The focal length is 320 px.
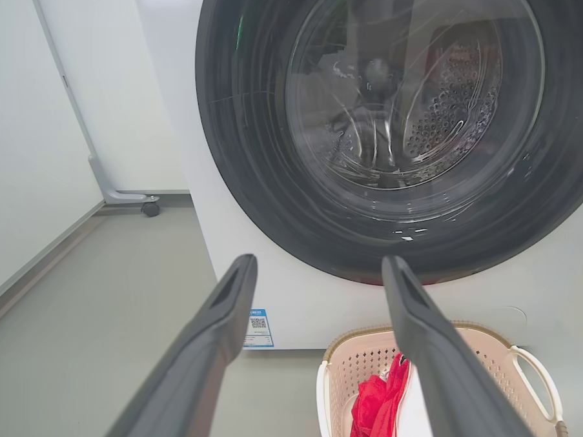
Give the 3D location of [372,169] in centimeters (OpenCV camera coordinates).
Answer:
(11.0, -6.6, 42.6)

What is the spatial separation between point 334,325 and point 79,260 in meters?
0.78

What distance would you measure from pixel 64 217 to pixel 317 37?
2.963ft

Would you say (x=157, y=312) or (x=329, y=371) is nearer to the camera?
(x=329, y=371)

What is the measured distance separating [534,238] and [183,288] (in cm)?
72.9

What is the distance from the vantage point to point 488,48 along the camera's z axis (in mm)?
319

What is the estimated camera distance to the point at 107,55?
2.898 feet

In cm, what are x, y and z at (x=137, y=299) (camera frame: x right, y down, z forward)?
(-36.2, 19.4, 78.6)

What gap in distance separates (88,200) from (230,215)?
0.79 meters

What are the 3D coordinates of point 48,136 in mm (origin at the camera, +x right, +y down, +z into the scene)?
(-637, -216, 878)

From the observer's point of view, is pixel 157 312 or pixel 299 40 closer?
pixel 299 40

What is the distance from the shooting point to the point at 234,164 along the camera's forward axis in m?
0.37

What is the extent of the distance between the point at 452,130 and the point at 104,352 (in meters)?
0.74

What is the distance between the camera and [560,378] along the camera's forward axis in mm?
488

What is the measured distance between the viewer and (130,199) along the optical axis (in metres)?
1.14

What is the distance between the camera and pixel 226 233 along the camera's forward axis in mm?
463

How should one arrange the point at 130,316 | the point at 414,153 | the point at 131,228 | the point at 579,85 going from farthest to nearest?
1. the point at 131,228
2. the point at 130,316
3. the point at 414,153
4. the point at 579,85

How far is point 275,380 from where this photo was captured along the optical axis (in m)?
0.57

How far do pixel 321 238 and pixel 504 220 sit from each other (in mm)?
226

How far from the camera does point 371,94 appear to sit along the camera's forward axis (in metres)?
0.38

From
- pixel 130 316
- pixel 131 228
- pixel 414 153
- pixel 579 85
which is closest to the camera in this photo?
pixel 579 85

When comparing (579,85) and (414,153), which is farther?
(414,153)

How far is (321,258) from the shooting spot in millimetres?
422
